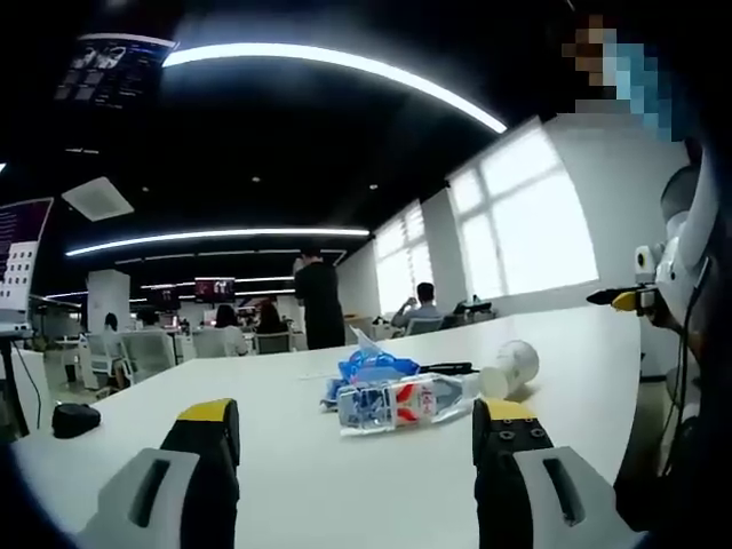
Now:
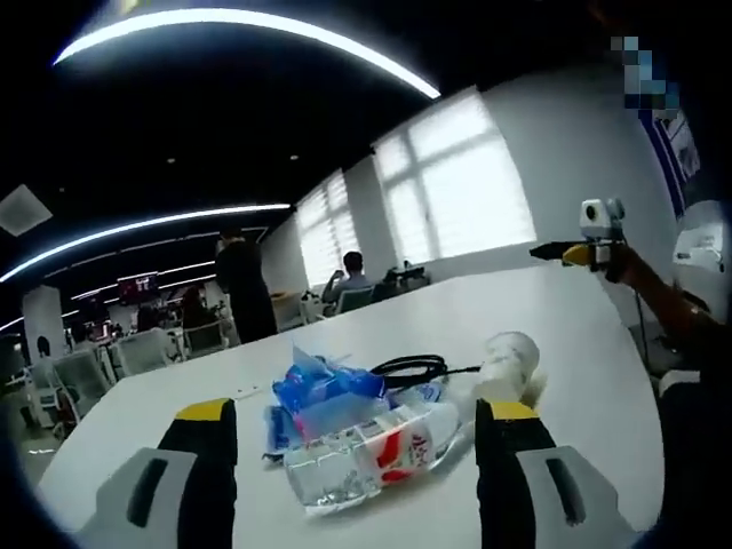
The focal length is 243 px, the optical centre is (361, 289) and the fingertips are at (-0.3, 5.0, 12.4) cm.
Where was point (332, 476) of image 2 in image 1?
[366, 404]
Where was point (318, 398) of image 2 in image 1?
[370, 364]
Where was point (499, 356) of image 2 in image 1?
[501, 355]
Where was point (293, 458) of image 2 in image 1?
[345, 389]
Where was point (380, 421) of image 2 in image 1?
[405, 379]
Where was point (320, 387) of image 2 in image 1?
[373, 359]
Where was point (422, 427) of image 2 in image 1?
[430, 383]
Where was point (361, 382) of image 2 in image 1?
[403, 363]
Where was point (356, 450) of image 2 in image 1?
[385, 390]
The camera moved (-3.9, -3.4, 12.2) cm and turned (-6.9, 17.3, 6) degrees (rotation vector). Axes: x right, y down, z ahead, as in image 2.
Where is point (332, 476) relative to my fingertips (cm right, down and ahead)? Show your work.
Match in image 1: (366, 404)
Lens distortion: too large to triangulate
Depth: about 13.8 cm
Right of the camera: about -2.2 cm
Down from the camera: about 13.7 cm
Offset = (right, down, depth) - fingertips = (-2.2, 13.7, 13.8) - (-0.3, 5.0, 12.4) = (-1.9, 8.7, 1.4) cm
Between the fingers? no
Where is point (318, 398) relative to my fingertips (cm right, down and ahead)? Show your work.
Match in image 1: (370, 364)
Lens distortion: too large to triangulate
Depth: about 21.8 cm
Right of the camera: about -4.2 cm
Down from the camera: about 10.6 cm
Offset = (right, down, depth) - fingertips = (-4.2, 10.6, 21.8) - (-0.3, 5.0, 12.4) = (-3.9, 5.6, 9.4) cm
Between the fingers? no
